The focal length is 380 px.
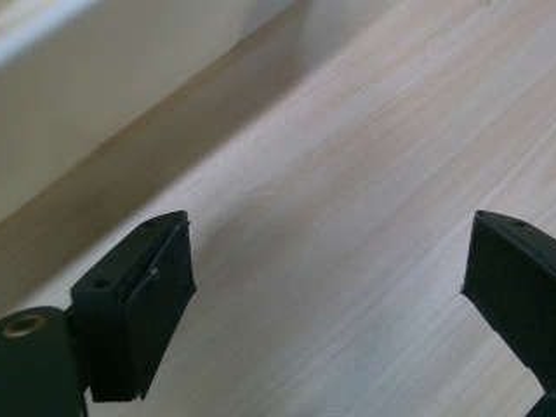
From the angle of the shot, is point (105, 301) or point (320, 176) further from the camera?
point (320, 176)

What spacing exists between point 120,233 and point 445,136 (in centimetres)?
13.1

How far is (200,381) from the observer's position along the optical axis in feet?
0.44

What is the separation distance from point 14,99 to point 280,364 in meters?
0.13

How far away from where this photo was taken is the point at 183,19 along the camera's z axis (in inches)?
5.15

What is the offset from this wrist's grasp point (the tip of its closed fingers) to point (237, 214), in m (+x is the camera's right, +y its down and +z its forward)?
(-0.028, -0.005, 0.024)

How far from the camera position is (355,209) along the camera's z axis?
14.5 cm

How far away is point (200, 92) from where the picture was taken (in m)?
0.13

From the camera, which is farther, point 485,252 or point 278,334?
point 278,334

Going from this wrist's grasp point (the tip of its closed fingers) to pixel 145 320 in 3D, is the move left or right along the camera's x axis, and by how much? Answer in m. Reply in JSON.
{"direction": "left", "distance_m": 0.039}

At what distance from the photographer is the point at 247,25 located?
13.7 cm

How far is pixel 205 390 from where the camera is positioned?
134 millimetres

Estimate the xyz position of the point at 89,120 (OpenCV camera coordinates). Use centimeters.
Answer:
(-6.2, -2.9, 12.5)

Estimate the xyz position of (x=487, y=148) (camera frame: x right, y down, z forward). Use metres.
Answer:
(0.090, -0.026, 0.157)

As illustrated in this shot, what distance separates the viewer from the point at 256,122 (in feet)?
0.45

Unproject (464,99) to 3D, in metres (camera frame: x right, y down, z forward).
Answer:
(0.079, -0.046, 0.155)

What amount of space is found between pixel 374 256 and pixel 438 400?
68 millimetres

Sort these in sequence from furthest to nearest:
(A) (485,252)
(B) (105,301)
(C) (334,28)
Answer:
1. (C) (334,28)
2. (A) (485,252)
3. (B) (105,301)

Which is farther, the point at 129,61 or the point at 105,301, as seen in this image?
the point at 129,61

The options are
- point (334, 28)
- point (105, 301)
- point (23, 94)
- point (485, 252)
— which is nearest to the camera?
point (105, 301)

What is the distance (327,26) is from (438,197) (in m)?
0.08

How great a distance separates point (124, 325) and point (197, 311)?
0.07 m

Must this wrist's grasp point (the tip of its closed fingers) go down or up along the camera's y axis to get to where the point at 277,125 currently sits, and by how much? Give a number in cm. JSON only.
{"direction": "up", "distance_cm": 3.8}

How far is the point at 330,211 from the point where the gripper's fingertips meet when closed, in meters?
0.03

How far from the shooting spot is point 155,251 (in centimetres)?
7.9

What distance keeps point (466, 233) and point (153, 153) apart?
0.13 meters

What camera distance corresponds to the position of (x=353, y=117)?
0.14 meters
